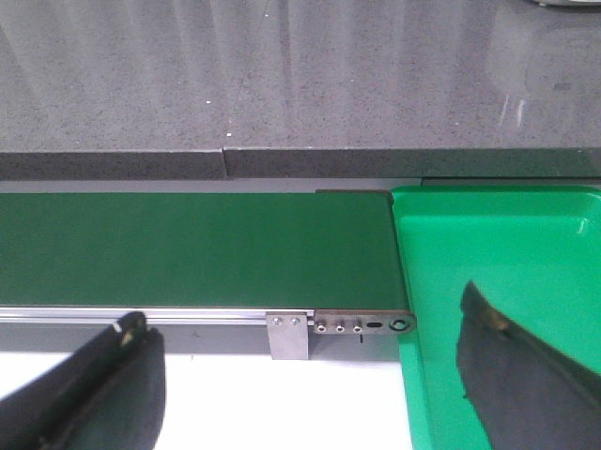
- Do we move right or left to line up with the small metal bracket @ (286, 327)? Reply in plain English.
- My answer: left.
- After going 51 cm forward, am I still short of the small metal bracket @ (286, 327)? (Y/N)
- N
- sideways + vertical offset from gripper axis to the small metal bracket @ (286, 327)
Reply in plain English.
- Move the gripper 1.3 cm left and 15.1 cm down.
